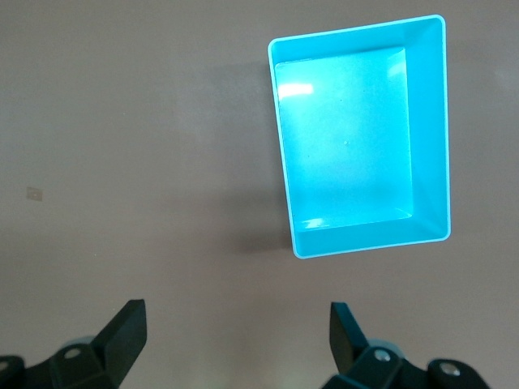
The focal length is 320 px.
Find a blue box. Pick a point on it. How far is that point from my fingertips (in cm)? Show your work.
Where the fingertips would meet: pixel (240, 309), depth ≈ 16.4 cm
Blue box: pixel (361, 91), depth ≈ 53.0 cm
Forward = object depth - fingertip depth = 53.0 - 16.4 = 36.6 cm
Right of the fingertips ≈ 18.0 cm
Down from the fingertips ≈ -23.7 cm
Total distance = √(forward² + right² + down²) = √(36.6² + 18.0² + (-23.7)²) = 47.2 cm
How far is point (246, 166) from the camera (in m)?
0.56
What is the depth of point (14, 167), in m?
0.56
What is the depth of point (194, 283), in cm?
59.4
